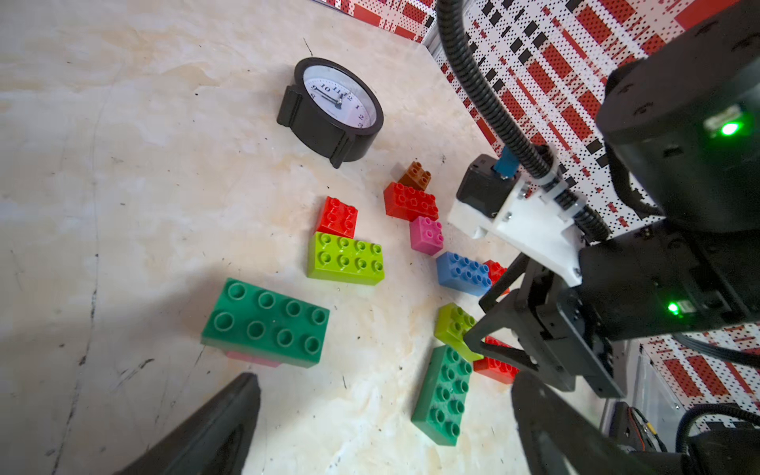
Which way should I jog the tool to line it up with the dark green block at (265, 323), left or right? left
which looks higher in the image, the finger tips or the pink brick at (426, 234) the pink brick at (426, 234)
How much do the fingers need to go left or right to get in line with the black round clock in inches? left 1.9
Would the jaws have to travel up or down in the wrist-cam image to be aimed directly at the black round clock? up
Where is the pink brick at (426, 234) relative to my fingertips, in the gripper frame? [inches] right 1.8, down 1.6, forward 7.7
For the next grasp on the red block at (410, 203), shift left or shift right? right
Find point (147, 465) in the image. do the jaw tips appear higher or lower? higher
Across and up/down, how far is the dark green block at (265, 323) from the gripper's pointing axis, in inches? left 2.6, down 0.9
